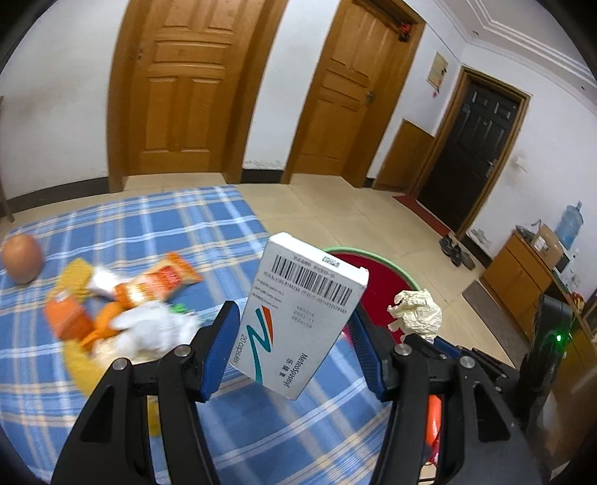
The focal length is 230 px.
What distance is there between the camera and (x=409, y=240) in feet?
5.778

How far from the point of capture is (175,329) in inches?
6.54

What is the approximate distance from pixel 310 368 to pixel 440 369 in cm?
6.6

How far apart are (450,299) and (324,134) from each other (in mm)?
1749

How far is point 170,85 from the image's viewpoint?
1.077 meters

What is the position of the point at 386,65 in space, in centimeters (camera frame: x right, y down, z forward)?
(88.6, -177.1, 158.5)

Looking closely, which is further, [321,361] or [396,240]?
[396,240]

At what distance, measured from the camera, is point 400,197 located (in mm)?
2585

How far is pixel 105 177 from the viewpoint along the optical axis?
3.491ft

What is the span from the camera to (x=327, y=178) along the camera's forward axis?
224.8cm

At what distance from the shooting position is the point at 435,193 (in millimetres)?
2503

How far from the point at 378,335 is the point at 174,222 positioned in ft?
1.115

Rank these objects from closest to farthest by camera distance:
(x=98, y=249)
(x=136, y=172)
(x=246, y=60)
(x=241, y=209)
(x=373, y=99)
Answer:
(x=98, y=249) < (x=241, y=209) < (x=246, y=60) < (x=136, y=172) < (x=373, y=99)

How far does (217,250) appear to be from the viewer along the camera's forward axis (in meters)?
0.309

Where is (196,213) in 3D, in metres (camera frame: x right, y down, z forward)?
(-0.166, -0.056, 0.354)

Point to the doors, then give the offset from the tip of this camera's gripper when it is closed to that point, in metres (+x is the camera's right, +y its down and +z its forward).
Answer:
(183, 86), offset (-0.759, -1.121, 0.997)

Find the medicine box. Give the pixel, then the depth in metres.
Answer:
(299, 317), 0.105 metres

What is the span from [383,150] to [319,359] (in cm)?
244.4

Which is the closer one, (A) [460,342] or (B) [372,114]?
(A) [460,342]
